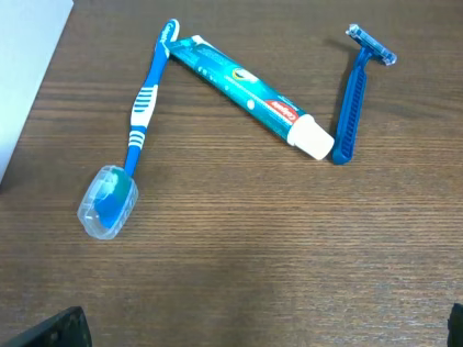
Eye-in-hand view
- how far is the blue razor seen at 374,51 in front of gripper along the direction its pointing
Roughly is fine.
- 22cm
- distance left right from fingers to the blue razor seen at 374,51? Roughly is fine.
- right 8cm
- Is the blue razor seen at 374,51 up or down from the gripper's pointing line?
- up
